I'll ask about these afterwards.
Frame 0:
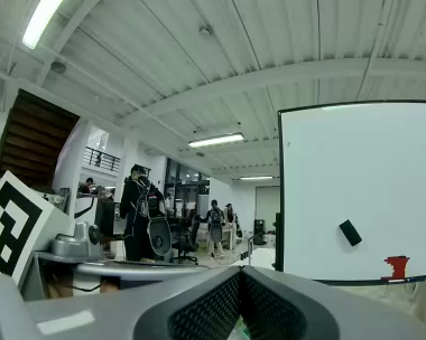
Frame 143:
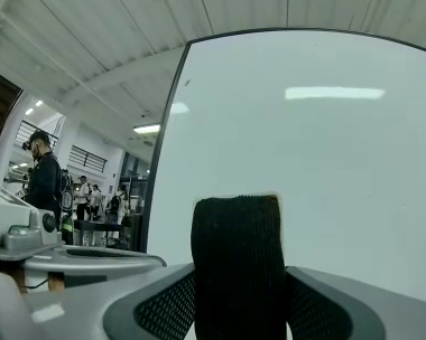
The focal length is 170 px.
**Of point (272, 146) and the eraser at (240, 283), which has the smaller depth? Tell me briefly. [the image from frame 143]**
Looks like the eraser at (240, 283).

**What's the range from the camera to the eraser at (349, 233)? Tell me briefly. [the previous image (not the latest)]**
Its depth is about 0.50 meters.

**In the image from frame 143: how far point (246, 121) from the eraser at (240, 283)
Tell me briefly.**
Just about 0.31 meters.

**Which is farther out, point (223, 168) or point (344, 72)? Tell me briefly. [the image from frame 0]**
Point (223, 168) is more distant.

